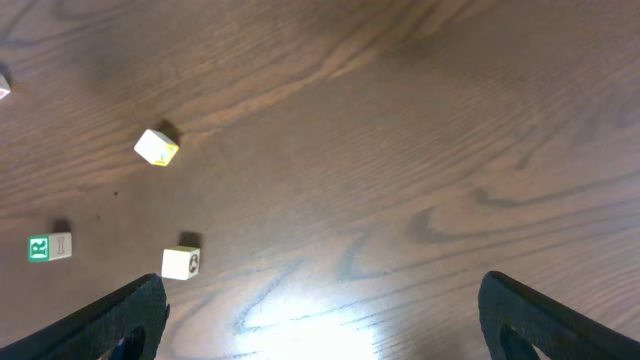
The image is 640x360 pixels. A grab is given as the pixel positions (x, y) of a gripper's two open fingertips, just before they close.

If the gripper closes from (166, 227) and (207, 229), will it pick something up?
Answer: No

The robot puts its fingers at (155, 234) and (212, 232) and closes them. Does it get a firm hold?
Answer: No

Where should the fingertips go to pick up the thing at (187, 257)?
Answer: [[159, 265], [215, 257]]

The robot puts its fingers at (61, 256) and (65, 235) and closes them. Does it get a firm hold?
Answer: No

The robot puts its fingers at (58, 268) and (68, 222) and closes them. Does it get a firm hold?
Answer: Yes

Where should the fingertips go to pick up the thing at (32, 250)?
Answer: [[56, 267], [57, 222]]

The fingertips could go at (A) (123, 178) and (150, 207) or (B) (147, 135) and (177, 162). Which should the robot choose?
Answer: B

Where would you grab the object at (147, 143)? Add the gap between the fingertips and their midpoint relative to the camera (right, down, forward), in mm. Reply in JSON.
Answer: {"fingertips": [[146, 175], [180, 123]], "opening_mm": 76, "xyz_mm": [-187, -35, 394]}

